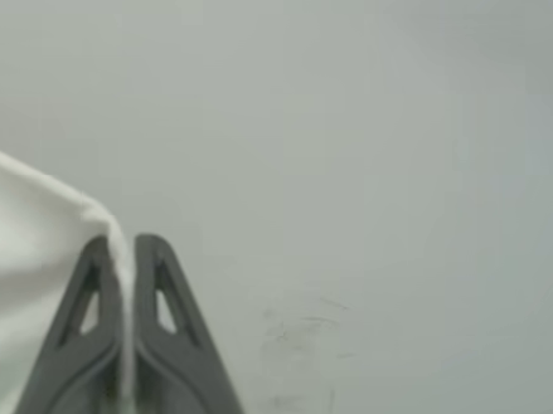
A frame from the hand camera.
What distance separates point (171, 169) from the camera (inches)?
24.1 inches
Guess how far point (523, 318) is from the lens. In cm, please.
77.7 centimeters
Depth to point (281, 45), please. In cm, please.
59.0 centimeters
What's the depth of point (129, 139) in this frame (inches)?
23.2 inches
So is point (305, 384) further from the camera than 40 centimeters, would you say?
Yes
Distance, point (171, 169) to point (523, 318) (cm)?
44.2 centimeters
